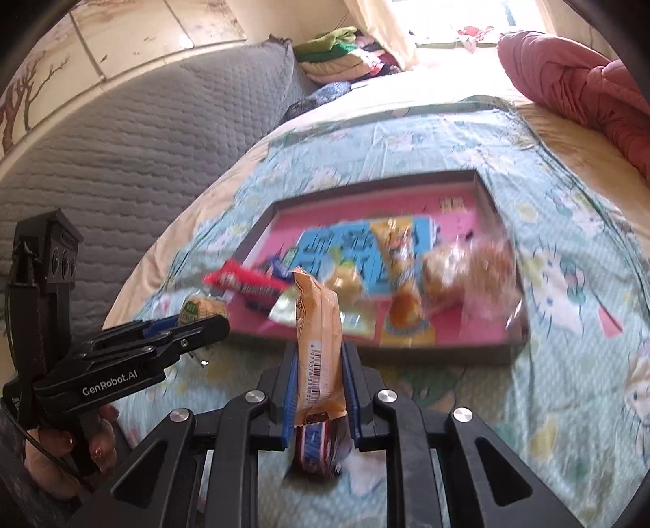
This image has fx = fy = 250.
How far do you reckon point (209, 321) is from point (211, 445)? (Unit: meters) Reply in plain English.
Approximately 0.105 meters.
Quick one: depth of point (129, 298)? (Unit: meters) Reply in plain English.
The camera is 0.429 meters from point (129, 298).
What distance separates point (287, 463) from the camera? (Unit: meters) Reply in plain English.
The camera is 0.147 meters from point (287, 463).
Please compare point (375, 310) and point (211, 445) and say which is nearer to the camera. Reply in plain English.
Point (211, 445) is nearer the lens.
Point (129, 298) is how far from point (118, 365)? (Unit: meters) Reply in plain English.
Best guess: 0.478 meters.
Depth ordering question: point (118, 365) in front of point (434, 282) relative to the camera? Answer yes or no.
yes
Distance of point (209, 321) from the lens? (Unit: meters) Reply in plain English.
0.154 meters or so.
